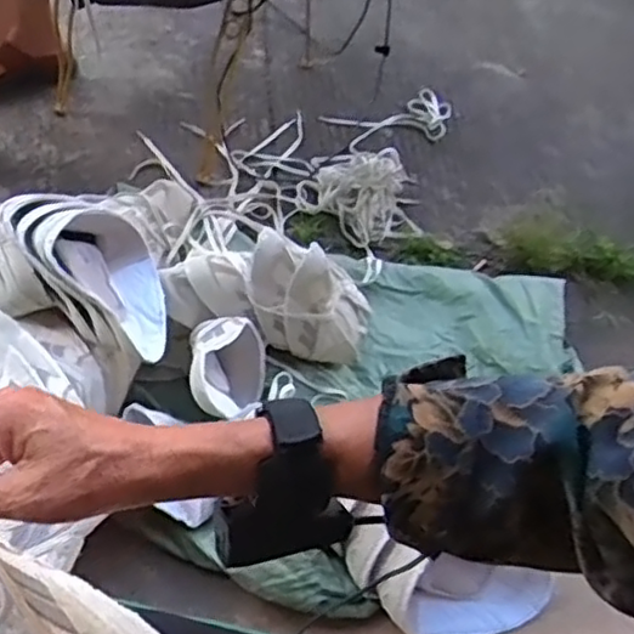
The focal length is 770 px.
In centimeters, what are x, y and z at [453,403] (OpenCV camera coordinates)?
(5.9, 3.8, 34.3)

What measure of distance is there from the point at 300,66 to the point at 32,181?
0.435 m

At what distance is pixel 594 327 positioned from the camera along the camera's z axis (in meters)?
0.926

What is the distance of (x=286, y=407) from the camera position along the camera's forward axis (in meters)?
0.356

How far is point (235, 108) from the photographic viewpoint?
1145 mm

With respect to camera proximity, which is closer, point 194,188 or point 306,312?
point 306,312

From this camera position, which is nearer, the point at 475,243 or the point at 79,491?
the point at 79,491

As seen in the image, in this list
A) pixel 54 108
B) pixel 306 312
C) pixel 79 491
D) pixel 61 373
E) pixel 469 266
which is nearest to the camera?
pixel 79 491

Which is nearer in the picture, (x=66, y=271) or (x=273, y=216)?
(x=66, y=271)

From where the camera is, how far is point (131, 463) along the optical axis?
329 millimetres

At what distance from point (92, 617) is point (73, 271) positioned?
506 mm

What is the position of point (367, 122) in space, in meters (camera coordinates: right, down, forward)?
(0.069, -0.276, 1.117)

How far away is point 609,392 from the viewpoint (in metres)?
0.341

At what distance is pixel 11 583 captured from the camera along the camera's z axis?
37.8cm

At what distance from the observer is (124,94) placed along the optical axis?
1222mm

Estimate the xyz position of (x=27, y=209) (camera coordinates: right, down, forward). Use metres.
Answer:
(-0.327, -0.122, 0.846)

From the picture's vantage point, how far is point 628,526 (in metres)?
0.311

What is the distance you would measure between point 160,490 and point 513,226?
73.4 cm

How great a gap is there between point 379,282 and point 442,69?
0.311 metres

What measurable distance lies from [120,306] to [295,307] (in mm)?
203

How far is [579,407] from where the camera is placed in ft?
1.094

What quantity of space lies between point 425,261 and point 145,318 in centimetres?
37.6

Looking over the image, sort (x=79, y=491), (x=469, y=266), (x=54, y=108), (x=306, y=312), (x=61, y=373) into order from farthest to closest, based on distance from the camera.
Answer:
(x=54, y=108) > (x=469, y=266) > (x=306, y=312) > (x=61, y=373) > (x=79, y=491)
